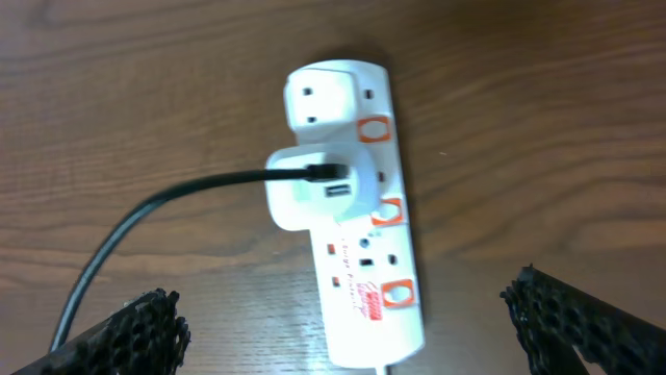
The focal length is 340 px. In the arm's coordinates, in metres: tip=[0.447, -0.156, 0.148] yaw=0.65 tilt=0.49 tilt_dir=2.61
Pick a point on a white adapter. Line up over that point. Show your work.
White adapter: pixel (350, 209)
Where the gripper would land: (370, 243)
Offset right in the image ≈ -0.008 m
Offset up in the image ≈ 0.024 m
Image right, in the arm's axes = (cos(yaw), sin(yaw)) = (cos(0.65), sin(0.65)) = (0.796, 0.605)
Image up, in the arm's axes = (-sin(yaw), cos(yaw)) = (-0.605, 0.796)
Move = offset right · image right + offset up · image up = -0.008 · (0.796, 0.605) + 0.024 · (-0.605, 0.796) = (-0.021, 0.014) m
New position = tip + move = (0.447, -0.156) + (-0.021, 0.014) = (0.426, -0.142) m
Distance to move = √((-0.021)² + 0.014²) = 0.025 m
Lined up before moving (within 0.02 m)? 0.025 ≥ 0.02, so no
